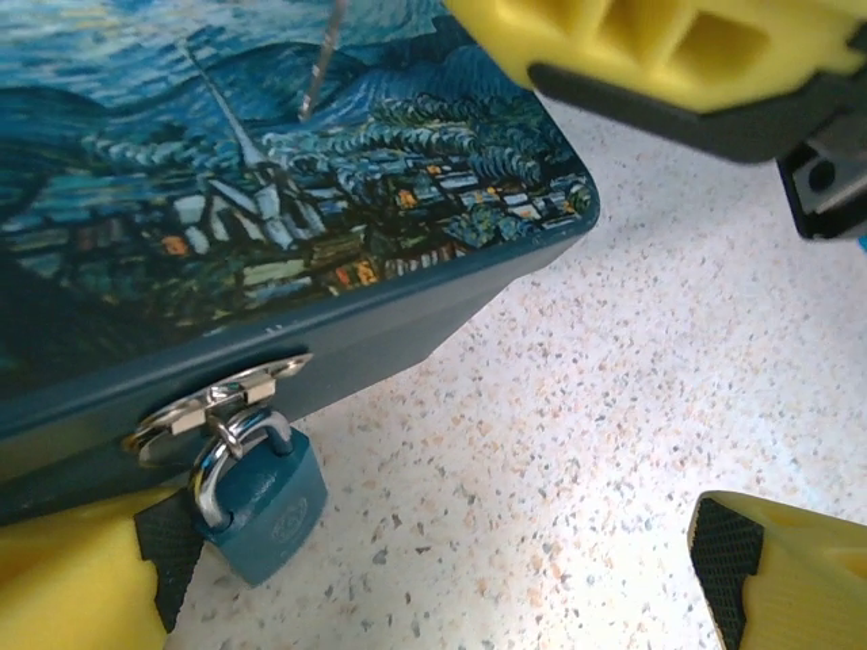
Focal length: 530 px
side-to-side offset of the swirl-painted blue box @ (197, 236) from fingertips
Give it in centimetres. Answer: 3.1 left
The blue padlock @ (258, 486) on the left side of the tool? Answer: Yes.
